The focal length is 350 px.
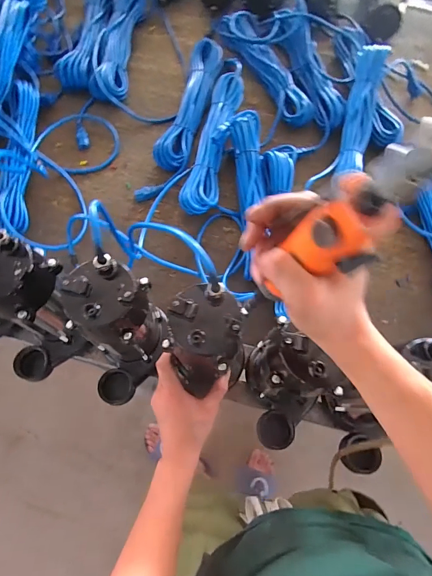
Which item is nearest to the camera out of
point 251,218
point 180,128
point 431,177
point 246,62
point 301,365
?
point 251,218

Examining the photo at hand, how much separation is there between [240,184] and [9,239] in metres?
0.430

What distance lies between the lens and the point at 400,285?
2.172ft

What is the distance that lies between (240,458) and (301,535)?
95.6 centimetres

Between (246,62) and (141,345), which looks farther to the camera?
(246,62)

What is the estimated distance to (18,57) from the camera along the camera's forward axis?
0.800 m

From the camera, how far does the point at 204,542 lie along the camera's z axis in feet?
1.650

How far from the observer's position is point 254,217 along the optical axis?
0.849 ft

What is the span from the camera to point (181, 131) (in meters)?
0.738

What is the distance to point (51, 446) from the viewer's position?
135.2 cm

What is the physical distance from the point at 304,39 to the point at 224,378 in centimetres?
80.3

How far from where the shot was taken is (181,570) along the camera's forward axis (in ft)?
1.611

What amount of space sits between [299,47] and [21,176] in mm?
693

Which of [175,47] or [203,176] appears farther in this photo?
[175,47]

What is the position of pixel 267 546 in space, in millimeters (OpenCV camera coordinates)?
(57, 289, 392)

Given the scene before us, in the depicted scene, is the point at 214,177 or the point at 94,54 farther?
the point at 94,54

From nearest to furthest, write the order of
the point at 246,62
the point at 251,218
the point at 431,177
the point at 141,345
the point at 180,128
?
the point at 251,218 < the point at 141,345 < the point at 431,177 < the point at 180,128 < the point at 246,62

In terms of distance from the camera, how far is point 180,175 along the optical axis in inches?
28.02

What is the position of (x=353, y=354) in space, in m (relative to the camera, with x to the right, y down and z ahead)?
(0.105, 0.051, 0.267)

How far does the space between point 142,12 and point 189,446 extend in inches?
40.51

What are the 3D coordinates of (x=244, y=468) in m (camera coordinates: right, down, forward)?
(0.104, 0.658, 1.275)

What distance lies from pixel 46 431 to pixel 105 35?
1.320 metres

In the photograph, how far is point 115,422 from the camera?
124.9 cm
